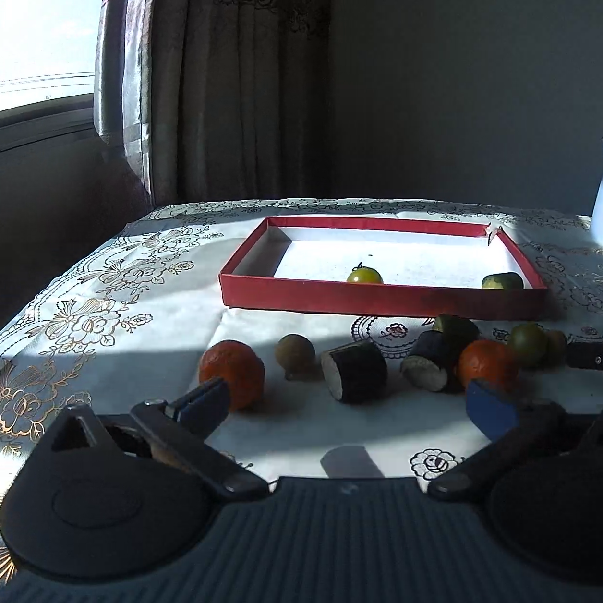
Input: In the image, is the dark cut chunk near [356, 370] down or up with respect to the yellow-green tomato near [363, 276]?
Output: down
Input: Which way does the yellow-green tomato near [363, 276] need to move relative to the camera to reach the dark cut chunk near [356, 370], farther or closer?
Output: closer
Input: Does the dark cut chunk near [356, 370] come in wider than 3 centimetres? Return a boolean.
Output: true
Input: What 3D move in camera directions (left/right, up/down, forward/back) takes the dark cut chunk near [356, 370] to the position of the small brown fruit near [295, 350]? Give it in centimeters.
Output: left: 4.2 centimetres, then up: 0.9 centimetres, then forward: 2.6 centimetres
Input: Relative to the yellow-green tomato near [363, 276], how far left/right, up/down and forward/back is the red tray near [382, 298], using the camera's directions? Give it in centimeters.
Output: right: 1.6 centimetres, then down: 2.1 centimetres, then back: 1.6 centimetres
